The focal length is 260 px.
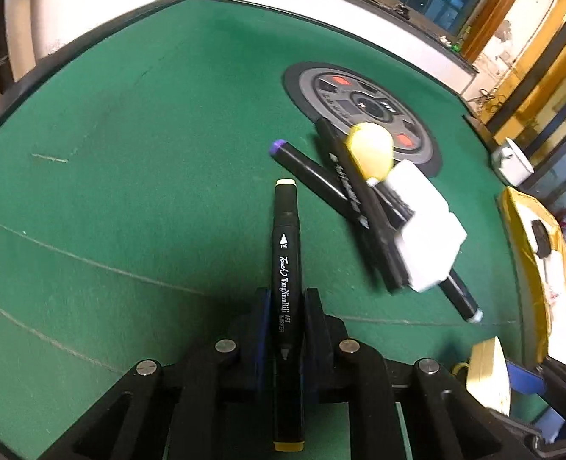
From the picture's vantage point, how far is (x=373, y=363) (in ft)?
0.227

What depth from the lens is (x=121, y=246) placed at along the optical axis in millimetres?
122

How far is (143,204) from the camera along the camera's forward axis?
13.8 centimetres

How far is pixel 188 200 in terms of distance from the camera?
0.489 feet

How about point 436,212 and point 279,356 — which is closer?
point 279,356

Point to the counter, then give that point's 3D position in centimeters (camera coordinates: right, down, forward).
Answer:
(129,119), at (-12.1, -8.7, 16.7)

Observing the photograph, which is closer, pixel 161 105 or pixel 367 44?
pixel 161 105

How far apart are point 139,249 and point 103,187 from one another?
52 mm

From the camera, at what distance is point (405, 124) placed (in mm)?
300

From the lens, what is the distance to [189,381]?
6.1 centimetres

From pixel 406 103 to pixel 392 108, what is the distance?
0.251 ft

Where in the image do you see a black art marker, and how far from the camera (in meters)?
(285, 271), 0.124 meters

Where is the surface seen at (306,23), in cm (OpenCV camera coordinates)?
(5.2, -47.7, 46.5)

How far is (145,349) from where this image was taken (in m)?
0.101

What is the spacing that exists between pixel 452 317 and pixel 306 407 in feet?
0.442

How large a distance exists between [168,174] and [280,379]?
0.441 ft

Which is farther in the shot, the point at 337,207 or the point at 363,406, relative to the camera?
the point at 337,207

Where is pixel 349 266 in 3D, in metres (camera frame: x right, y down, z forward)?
(0.042, 0.023, 0.160)

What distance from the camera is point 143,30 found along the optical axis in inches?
10.30
